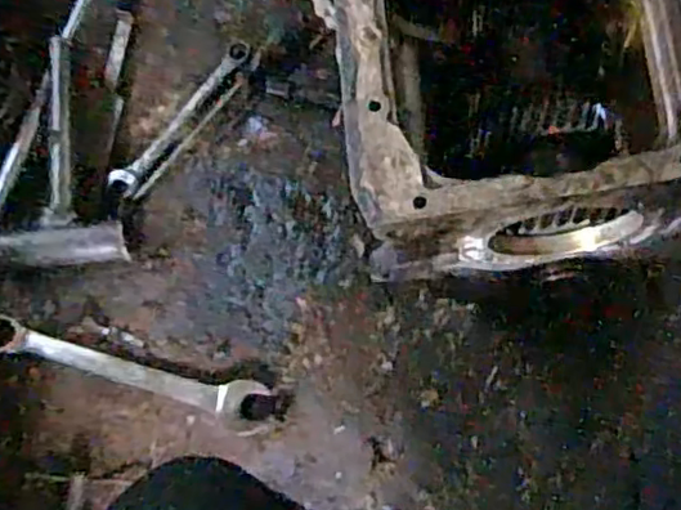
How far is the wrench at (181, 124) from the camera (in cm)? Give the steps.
Edges: (256, 53), (114, 200)
Real size parallel to the image plane ~ 22.5 cm
Apparent size = sqrt((256 - 114)**2 + (200 - 53)**2) = 204 px
Focal length ~ 770 px
Depth = focal length * real size / apparent size = 770 * 22.5 / 204 = 84.9 cm
